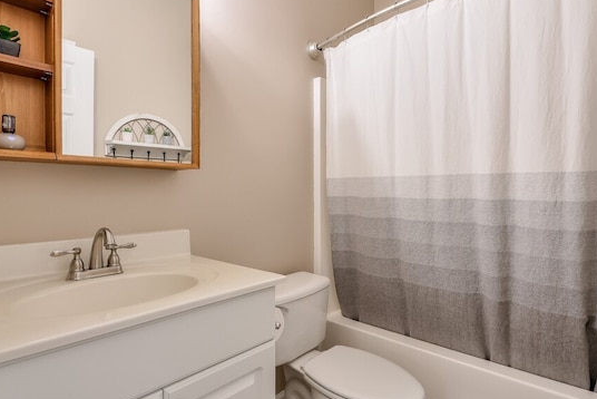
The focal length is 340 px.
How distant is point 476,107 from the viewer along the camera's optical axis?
1271 mm

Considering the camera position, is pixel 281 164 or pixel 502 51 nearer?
pixel 502 51

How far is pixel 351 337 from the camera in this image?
164 centimetres

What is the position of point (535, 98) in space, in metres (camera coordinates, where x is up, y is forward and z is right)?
(0.34, 1.14, 0.79)

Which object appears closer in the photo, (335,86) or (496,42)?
(496,42)

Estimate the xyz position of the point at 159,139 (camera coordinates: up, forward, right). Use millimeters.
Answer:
(208, 1189, -484)

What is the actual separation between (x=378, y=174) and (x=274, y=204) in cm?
51

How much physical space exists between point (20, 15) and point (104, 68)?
0.23 meters

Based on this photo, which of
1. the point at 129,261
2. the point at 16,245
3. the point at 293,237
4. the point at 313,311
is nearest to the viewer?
the point at 16,245

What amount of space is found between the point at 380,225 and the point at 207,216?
2.54ft

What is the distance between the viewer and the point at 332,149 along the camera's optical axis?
1758 mm

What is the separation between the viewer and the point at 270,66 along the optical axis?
160 centimetres

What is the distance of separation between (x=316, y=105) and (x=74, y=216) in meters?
1.24

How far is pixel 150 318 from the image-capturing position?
2.28 ft

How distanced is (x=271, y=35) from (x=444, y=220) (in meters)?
1.14

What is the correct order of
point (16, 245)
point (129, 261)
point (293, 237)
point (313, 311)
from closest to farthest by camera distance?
point (16, 245) → point (129, 261) → point (313, 311) → point (293, 237)

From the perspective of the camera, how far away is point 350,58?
66.1 inches

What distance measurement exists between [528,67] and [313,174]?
1.04 metres

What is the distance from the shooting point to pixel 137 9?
114 cm

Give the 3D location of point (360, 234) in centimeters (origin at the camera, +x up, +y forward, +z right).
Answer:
(-17, 166, 30)

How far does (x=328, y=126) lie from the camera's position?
1.79m

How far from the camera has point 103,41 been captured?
1067 mm

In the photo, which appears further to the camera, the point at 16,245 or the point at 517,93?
the point at 517,93
